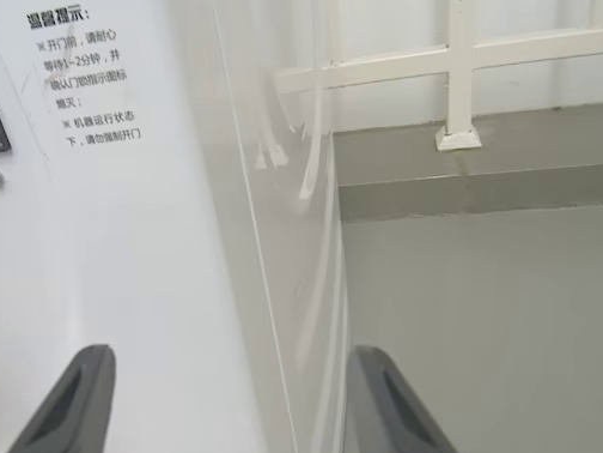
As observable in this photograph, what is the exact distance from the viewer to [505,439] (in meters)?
0.61

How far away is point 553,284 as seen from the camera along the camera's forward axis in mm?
819

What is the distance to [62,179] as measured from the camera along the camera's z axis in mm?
208

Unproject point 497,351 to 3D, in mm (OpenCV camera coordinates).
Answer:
(229, 149, 722)

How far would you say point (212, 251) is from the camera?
0.22 m

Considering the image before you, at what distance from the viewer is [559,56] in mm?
954

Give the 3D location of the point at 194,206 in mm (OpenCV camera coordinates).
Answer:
(-39, -7, 209)

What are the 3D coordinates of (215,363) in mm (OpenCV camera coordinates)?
(-36, 59, 246)

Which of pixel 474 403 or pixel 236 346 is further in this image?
pixel 474 403

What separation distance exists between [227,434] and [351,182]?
753 mm

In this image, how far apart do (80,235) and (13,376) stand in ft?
0.42

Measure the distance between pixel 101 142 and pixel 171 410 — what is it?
13.3 cm

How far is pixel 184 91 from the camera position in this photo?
0.628ft

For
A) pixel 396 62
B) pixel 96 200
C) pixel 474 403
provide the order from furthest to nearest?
pixel 396 62
pixel 474 403
pixel 96 200

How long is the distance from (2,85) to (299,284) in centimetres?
21.9

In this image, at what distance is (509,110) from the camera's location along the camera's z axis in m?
1.09

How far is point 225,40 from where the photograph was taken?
0.738ft

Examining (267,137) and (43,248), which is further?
(267,137)

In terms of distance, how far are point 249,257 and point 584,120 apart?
96.6 centimetres

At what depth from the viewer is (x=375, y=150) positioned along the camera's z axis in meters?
1.07

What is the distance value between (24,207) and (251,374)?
0.12m

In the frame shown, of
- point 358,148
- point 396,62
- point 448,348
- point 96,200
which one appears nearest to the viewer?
point 96,200
